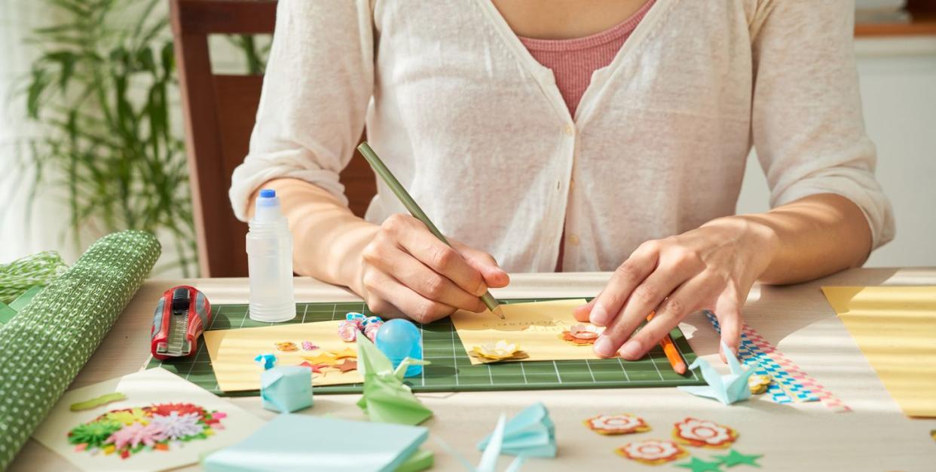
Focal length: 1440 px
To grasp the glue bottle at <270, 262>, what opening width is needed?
3.6 cm.
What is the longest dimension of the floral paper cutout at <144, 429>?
10.8 cm.
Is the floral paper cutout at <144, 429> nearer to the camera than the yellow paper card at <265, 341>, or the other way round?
The floral paper cutout.
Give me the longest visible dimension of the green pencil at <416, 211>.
18.2 cm.
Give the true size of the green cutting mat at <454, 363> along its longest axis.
40.7 cm.
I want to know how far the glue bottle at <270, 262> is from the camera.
118.4 cm.
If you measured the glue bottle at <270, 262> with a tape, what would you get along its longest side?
10.8 cm.
